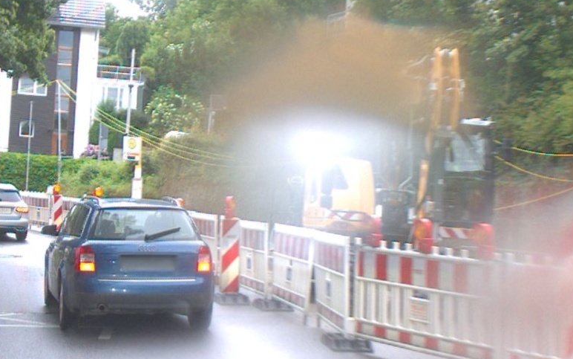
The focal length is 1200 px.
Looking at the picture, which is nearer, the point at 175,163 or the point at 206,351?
the point at 206,351

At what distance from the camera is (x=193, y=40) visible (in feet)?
250

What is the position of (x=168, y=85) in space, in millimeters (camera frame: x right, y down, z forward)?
(-7637, -5737, 76915)

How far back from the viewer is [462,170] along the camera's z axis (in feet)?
63.8

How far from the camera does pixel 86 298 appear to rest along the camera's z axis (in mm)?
12471

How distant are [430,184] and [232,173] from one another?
27.6 meters

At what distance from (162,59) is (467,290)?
67167mm

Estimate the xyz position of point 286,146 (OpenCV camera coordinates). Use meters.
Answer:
(-0.02, -1.12, 42.23)

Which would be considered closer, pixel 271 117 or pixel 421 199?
pixel 421 199

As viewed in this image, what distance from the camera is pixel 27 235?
3188 centimetres

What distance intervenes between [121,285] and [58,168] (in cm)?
5819

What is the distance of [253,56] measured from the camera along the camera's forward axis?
3003 inches

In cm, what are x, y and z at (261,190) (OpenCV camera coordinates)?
(-90, 37, 4223)

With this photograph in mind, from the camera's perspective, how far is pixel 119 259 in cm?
1226

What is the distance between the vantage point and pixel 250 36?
262ft

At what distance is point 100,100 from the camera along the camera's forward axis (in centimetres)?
7552

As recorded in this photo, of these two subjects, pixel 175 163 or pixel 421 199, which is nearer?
pixel 421 199

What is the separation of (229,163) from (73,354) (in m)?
34.1

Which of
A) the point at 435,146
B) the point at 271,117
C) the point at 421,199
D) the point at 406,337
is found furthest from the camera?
the point at 271,117

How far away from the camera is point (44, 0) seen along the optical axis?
2315cm

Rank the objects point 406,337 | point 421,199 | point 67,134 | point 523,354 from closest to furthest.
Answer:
point 523,354 → point 406,337 → point 421,199 → point 67,134

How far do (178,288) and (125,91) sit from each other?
2537 inches

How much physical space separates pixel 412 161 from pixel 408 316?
8.62 metres
